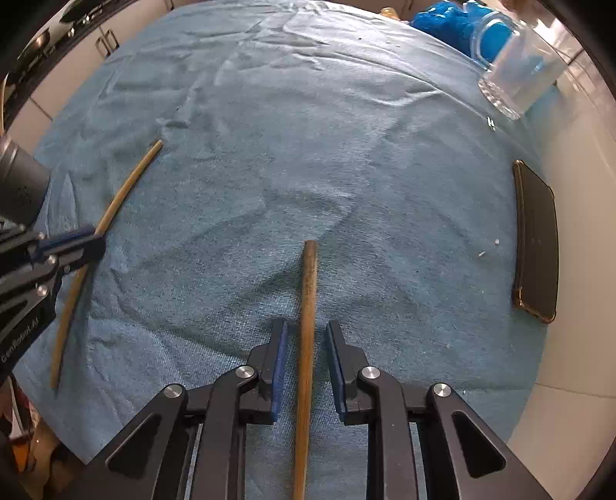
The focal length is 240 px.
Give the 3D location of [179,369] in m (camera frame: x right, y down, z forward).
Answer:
(-0.074, 0.062, 0.119)

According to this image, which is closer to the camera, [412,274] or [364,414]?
[364,414]

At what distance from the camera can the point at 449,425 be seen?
0.160ft

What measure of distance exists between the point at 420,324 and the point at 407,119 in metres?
0.159

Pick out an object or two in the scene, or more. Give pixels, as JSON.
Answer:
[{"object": "black phone", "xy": [537, 242]}, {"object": "clear glass mug", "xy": [519, 73]}]

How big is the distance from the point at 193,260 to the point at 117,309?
0.226 ft

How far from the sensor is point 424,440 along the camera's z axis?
2.25 inches

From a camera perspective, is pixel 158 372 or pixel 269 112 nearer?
pixel 158 372

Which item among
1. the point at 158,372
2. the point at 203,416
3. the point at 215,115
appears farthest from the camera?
the point at 215,115

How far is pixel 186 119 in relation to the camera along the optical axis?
144 millimetres

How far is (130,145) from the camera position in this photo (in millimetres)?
139

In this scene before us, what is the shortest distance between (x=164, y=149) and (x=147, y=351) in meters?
0.143

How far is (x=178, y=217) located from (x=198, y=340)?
77 mm

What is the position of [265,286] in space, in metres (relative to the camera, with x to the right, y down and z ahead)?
(-0.021, 0.011, 0.130)

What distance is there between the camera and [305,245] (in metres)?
0.133

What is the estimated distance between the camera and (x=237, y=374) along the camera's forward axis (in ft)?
0.247

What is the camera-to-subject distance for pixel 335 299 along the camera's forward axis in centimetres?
13.1

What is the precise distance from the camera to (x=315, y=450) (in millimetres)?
114
